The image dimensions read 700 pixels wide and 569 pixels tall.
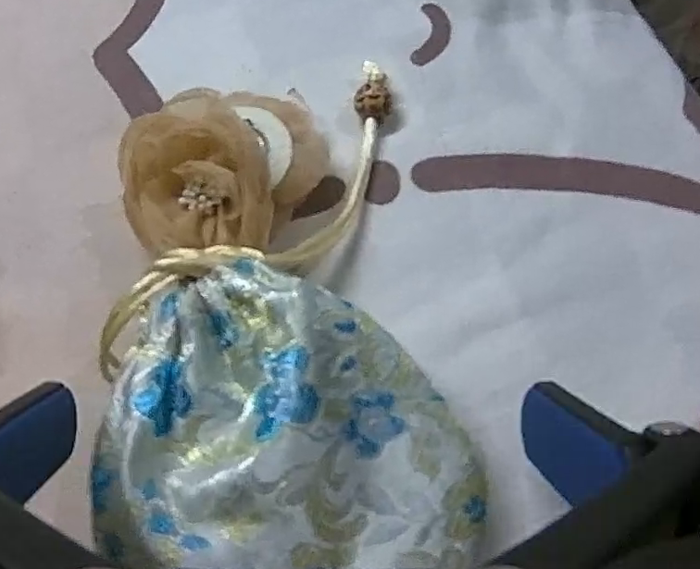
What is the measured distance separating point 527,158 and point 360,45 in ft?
0.220

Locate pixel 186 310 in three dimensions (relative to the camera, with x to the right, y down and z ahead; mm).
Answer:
(-36, 6, 151)

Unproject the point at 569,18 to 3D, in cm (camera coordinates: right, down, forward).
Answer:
(8.0, -9.4, 22.5)

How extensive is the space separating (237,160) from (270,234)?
3.2 cm

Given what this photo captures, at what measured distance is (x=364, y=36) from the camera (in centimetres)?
22.1

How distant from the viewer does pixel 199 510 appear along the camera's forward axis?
0.462ft

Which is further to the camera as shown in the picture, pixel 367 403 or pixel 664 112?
pixel 664 112

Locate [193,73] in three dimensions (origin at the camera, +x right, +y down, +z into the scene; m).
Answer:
(-0.052, -0.070, 0.218)

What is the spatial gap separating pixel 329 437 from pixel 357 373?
1.5cm

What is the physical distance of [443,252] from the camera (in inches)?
7.65

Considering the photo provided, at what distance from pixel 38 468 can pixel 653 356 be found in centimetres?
15.9

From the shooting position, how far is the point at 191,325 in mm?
150

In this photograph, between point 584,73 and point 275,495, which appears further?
point 584,73

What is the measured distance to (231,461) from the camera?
0.143m

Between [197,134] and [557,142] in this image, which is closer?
[197,134]

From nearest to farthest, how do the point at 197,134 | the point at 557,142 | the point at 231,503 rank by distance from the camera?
the point at 231,503, the point at 197,134, the point at 557,142

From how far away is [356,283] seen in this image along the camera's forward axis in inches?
7.53

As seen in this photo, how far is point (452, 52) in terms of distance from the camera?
21.8cm

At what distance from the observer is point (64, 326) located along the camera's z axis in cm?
19.0

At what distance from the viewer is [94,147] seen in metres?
0.210

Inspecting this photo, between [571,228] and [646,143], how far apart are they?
44mm

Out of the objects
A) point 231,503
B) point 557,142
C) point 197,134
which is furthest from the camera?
point 557,142
